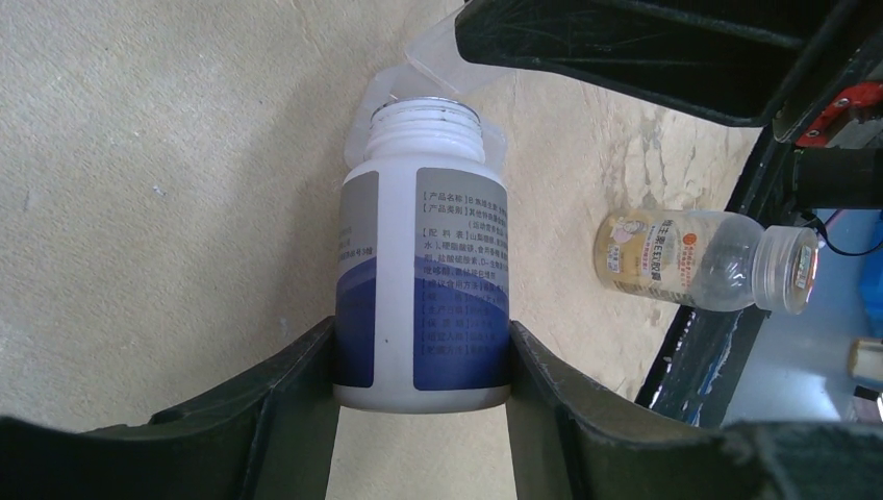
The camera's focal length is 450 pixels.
The physical width of the bottle at x=700, y=259 comes out to 0.048 metres.
